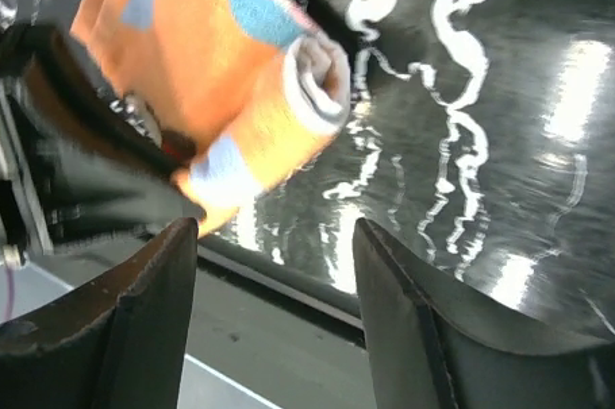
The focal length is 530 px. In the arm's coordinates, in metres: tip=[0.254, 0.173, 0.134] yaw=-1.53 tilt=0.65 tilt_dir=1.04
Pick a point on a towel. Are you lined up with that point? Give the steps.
Towel: pixel (191, 34)
Spot straight below the gripper: (423, 81)
Offset right in the picture ≈ -0.113 m
Offset up in the picture ≈ 0.011 m
Picture right, in the arm's axes = (cos(yaw), sin(yaw)) = (cos(-1.53), sin(-1.53)) = (0.041, -0.999)
Picture up, in the arm's axes = (-sin(yaw), cos(yaw)) = (0.999, 0.041)
Move = offset right × picture right + offset up × picture up = -0.113 × (0.041, -0.999) + 0.011 × (0.999, 0.041) = (0.006, 0.113) m
Goal = tip + move = (0.254, 0.173) + (0.006, 0.113) = (0.260, 0.286) m
Length of the move = √(0.006² + 0.113²) = 0.113 m
Lined up (within 0.02 m)? 0.113 ≥ 0.02, so no
